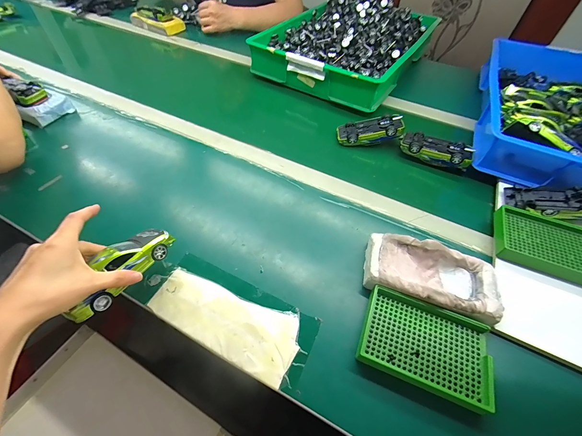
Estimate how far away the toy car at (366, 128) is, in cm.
57.0
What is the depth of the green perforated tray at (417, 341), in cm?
31.4
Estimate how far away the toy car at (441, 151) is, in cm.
53.3
